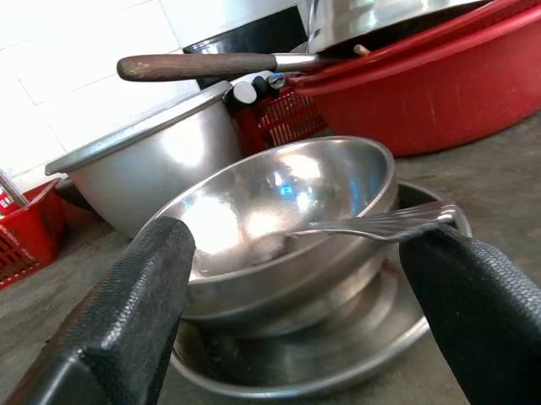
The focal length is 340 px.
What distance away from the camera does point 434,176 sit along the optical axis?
0.893 ft

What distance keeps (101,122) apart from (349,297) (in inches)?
25.28

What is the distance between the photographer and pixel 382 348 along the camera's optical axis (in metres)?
0.118

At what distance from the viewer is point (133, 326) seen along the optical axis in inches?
2.35

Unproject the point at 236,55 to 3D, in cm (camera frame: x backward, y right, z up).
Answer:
(-25.8, -2.8, 10.8)

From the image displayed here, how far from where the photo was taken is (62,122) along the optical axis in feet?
2.057

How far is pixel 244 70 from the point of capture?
0.859 ft

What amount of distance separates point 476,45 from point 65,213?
0.626m

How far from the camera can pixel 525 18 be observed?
0.739ft

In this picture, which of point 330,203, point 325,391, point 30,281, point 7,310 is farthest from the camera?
point 30,281

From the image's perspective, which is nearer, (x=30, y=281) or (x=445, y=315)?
(x=445, y=315)

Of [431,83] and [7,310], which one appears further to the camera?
[7,310]

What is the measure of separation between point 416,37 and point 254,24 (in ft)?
1.806

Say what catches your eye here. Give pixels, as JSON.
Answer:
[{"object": "fork", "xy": [385, 224]}]

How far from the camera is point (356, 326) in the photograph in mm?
163

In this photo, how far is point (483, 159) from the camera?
0.269 metres

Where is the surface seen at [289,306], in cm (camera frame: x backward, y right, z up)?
(-13.8, 0.6, -4.3)

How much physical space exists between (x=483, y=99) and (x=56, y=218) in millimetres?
574
